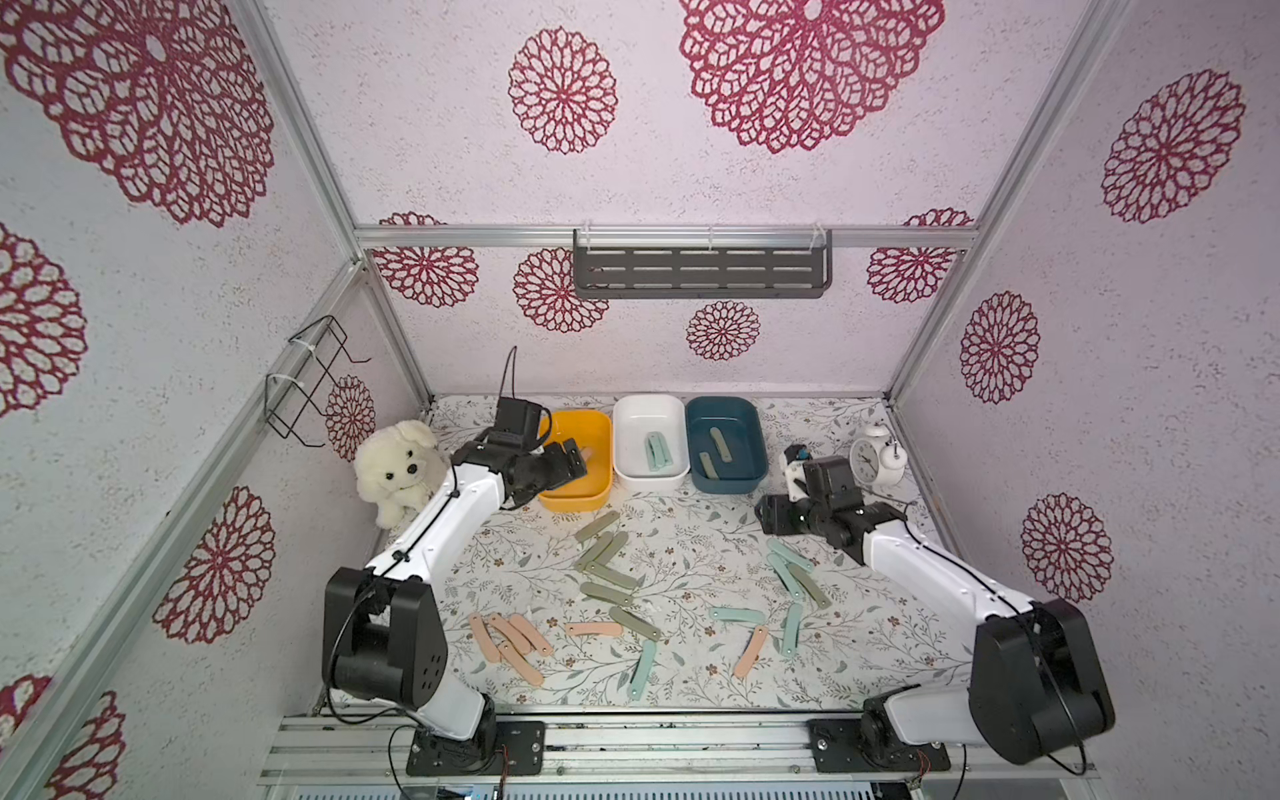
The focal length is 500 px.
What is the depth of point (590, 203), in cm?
91.4
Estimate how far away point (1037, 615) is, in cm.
45.8
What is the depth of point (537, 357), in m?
1.188
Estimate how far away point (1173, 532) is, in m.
0.633
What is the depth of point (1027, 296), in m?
0.871
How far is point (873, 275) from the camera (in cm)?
103.8
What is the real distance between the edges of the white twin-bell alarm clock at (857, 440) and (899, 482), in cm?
11.6
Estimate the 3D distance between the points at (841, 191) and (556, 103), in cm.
51.9
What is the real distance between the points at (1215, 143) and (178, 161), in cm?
123.5
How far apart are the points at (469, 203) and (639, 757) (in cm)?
98.1
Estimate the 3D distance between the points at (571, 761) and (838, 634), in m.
0.491
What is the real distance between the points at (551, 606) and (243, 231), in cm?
74.6
